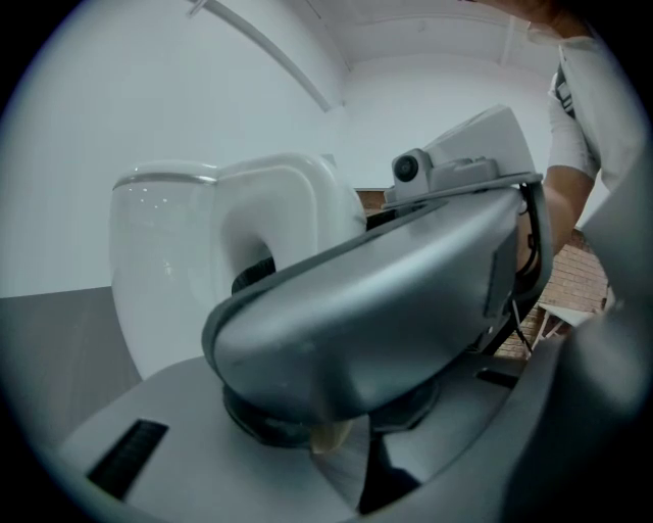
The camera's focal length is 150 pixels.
Query: How far back from the lens is the point at (x=434, y=131)? Use a full sentence.
Result: The range from the camera to the point at (x=434, y=131) is 834 millimetres.
Query: distance from camera to the point at (x=352, y=180)? Use a full sentence.
Result: As far as I can tell, the point at (x=352, y=180) is 1196 millimetres from the camera.
Query: closest to cam between the point at (x=220, y=154) and the point at (x=312, y=146)? Use a full sentence.
Result: When the point at (x=220, y=154) and the point at (x=312, y=146) are compared by distance to the camera, the closer is the point at (x=220, y=154).
Query: Can you estimate how far the point at (x=434, y=131) is from the point at (x=221, y=160)? Use a full sentence.
Result: The straight-line distance between the point at (x=221, y=160) and the point at (x=434, y=131) is 1443 millimetres.
Query: Estimate depth: the point at (x=372, y=145). Use a full sentence.
Result: Along the camera's viewing axis, the point at (x=372, y=145) is 1075 millimetres out.
